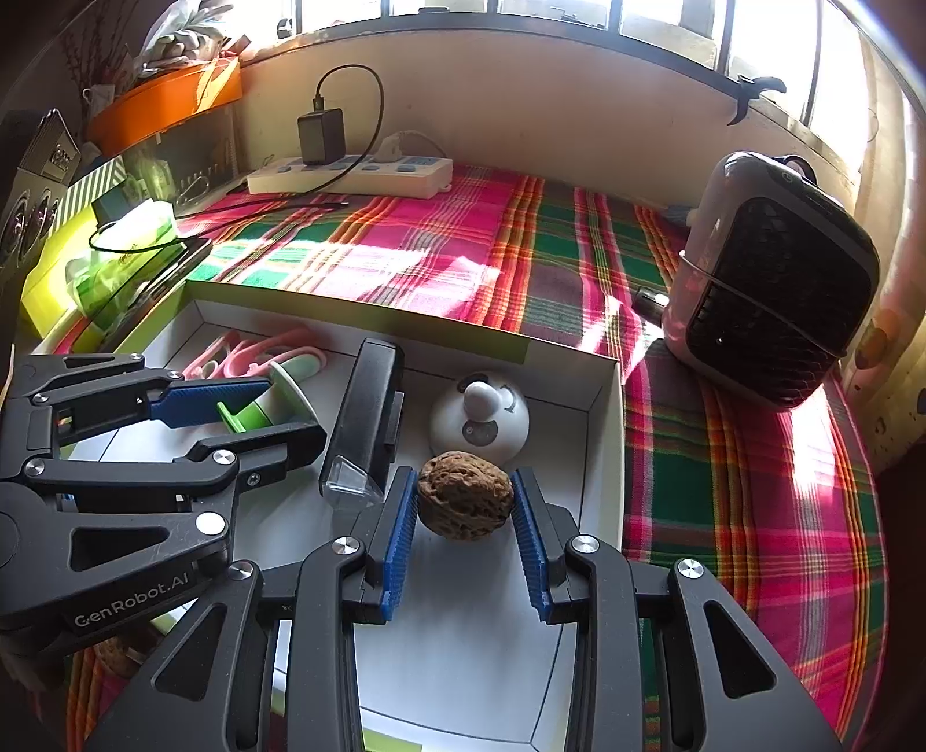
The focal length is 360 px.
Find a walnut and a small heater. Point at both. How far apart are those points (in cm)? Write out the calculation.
Walnut: pixel (464, 494), depth ≈ 10.2 cm
Small heater: pixel (744, 317), depth ≈ 13.5 cm
Difference across the image ≈ 15.7 cm
Depth difference = 13.5 - 10.2 = 3.3 cm
Total distance = √(difference across the image² + depth difference²) = √(15.7² + 3.3²) = 16.0 cm
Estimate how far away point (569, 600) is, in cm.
6.4
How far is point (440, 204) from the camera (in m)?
0.301
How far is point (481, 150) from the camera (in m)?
0.373
